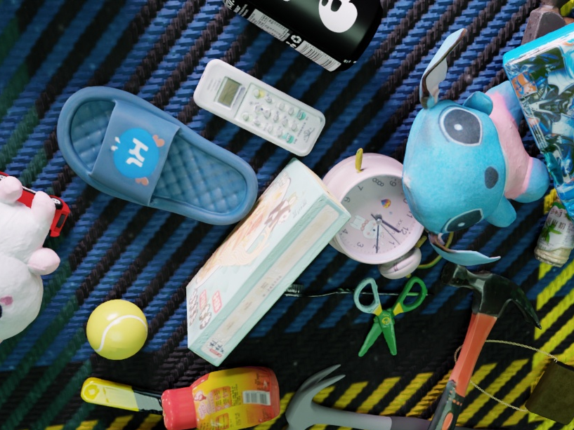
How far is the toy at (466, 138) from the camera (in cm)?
63.3
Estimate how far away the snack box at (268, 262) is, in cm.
65.0
